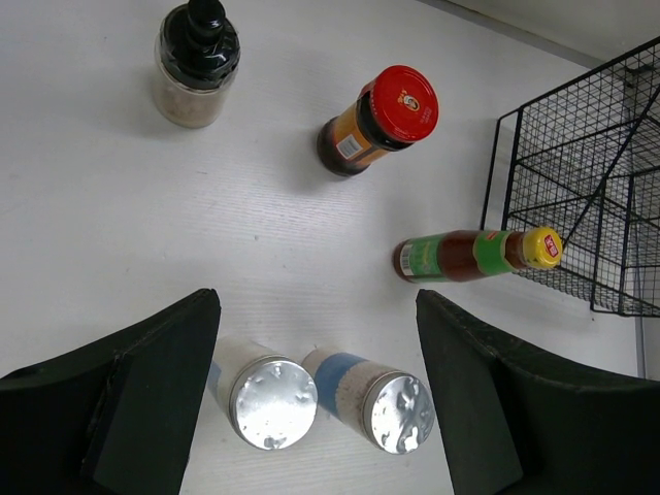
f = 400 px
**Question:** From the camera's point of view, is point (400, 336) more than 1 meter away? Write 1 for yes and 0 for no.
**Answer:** 0

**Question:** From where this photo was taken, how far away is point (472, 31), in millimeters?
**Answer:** From the viewpoint of this photo, point (472, 31) is 561 millimeters away.

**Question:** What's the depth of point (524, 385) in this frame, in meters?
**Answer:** Point (524, 385) sits 0.067 meters from the camera.

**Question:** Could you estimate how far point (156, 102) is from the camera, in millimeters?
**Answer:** In this image, the depth of point (156, 102) is roughly 376 millimeters.

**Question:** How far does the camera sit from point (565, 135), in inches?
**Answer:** Seen from the camera, point (565, 135) lies at a depth of 24.2 inches.

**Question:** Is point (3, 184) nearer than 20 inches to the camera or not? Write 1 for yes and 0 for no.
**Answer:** 1

